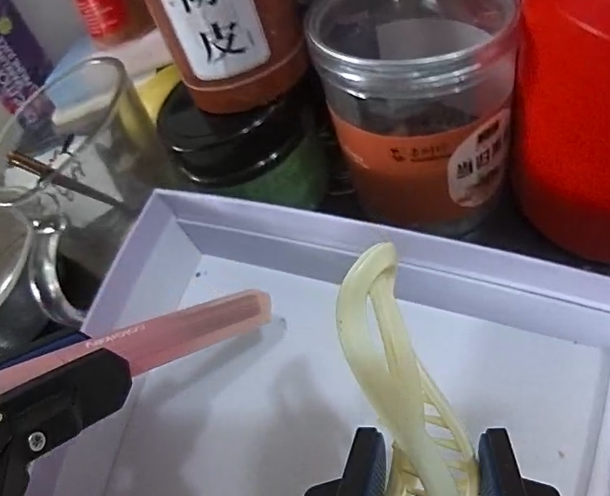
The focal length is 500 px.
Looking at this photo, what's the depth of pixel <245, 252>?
252 mm
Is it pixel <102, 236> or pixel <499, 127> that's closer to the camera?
pixel <499, 127>
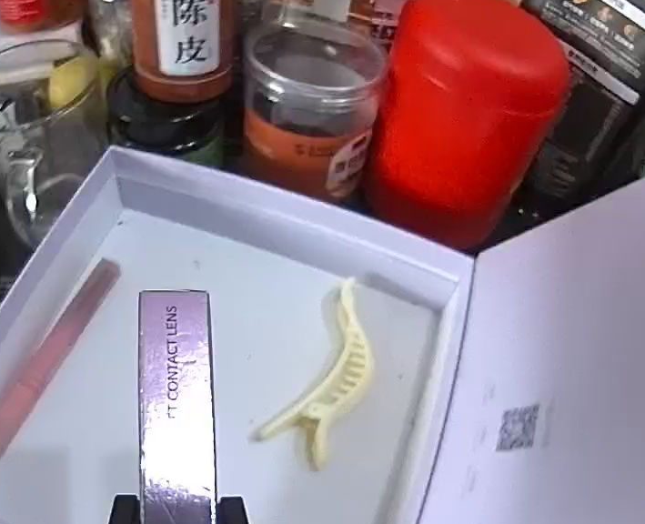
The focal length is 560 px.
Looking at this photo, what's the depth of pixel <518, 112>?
280 mm
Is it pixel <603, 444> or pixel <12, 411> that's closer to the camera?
pixel <603, 444>
